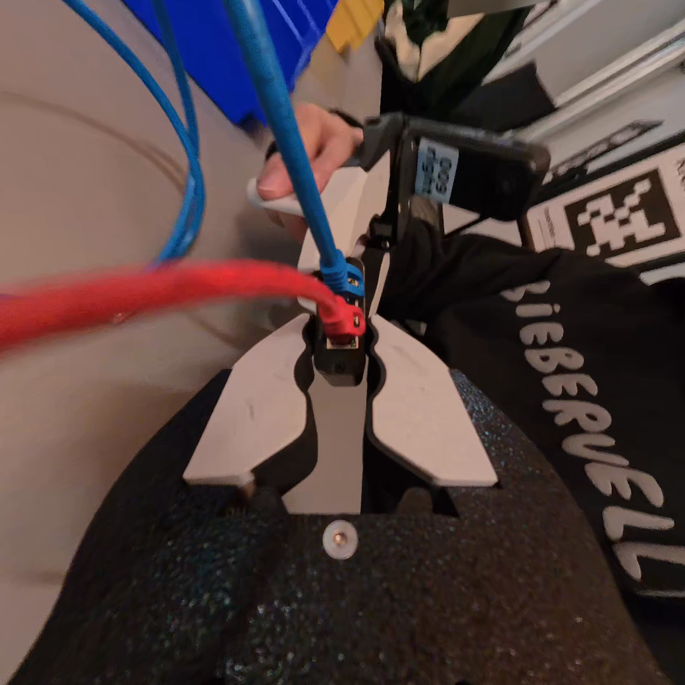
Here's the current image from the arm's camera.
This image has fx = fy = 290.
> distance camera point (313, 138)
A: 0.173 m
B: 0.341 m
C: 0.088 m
A
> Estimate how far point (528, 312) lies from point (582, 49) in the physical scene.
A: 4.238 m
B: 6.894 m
A
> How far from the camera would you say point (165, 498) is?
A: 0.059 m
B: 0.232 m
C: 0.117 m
A
